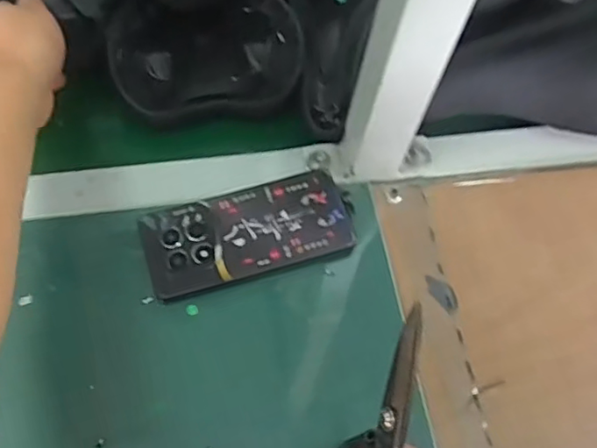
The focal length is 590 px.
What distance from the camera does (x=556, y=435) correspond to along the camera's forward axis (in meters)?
0.422

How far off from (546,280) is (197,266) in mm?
272

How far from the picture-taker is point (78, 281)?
1.474 ft

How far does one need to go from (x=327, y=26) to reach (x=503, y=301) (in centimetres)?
28.5

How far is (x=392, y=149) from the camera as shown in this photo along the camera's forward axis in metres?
0.474

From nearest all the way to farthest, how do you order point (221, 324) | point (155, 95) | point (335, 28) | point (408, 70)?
point (408, 70) → point (221, 324) → point (155, 95) → point (335, 28)

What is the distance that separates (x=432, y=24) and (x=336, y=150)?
0.562 ft

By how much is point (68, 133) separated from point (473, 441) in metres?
0.470

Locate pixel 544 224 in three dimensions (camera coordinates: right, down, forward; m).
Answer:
(0.198, 0.002, 0.500)

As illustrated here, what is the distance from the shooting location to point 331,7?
1.871ft

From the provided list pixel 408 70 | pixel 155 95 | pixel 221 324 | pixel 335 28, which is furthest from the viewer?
pixel 335 28

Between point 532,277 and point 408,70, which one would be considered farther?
point 532,277

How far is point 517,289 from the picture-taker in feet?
1.546

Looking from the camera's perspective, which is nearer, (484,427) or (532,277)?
(484,427)

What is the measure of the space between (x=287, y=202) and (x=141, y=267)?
0.418ft

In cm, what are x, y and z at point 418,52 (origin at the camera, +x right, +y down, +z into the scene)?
(7.2, -10.3, 37.9)

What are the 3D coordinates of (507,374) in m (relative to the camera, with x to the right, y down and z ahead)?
(0.152, 0.112, 0.438)

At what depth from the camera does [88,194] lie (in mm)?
487

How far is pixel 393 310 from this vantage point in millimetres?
459

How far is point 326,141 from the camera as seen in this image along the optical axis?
51.6cm

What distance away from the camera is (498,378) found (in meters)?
0.437

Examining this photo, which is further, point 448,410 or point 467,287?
point 467,287

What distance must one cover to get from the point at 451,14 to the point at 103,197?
11.75 inches
